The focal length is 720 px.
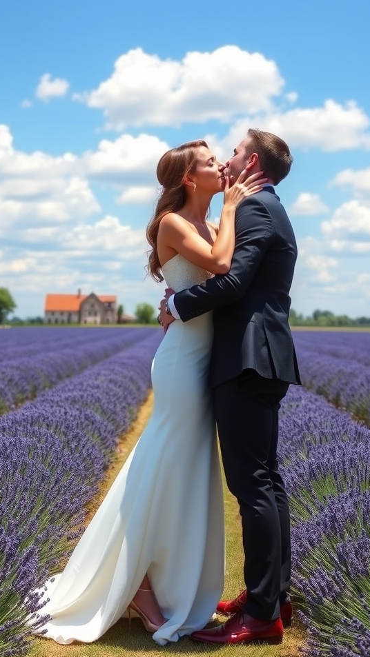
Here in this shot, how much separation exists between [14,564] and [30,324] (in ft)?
256

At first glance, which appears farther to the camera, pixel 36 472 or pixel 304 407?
pixel 304 407

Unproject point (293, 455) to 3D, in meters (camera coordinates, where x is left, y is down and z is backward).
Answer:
(-0.56, 0.66, -3.72)

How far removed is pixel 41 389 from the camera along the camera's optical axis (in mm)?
9473

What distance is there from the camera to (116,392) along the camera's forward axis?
7.07 m

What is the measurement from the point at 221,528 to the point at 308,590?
0.53 m

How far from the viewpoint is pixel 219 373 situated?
261 centimetres

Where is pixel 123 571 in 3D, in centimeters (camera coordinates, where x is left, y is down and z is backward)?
(23, 91, -270)

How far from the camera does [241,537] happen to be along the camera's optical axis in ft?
13.9

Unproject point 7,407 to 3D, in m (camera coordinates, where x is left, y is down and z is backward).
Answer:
(1.87, 0.83, -7.56)

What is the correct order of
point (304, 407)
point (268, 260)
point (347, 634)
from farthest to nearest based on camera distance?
point (304, 407)
point (268, 260)
point (347, 634)

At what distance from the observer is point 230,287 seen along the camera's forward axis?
2505mm

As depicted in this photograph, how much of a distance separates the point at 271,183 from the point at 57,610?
1.82 metres

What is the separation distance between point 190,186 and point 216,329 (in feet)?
1.86

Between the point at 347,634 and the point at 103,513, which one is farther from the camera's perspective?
the point at 103,513

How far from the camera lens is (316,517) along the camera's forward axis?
9.04ft

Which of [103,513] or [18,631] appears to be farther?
[103,513]

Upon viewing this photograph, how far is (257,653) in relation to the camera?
2567 millimetres

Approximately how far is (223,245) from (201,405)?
629 mm

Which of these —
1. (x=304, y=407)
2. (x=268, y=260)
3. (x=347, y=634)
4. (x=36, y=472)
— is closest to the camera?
(x=347, y=634)

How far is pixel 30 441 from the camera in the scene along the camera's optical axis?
3.66m

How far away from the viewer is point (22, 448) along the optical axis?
3468 mm

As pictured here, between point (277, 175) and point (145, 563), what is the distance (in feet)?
5.08
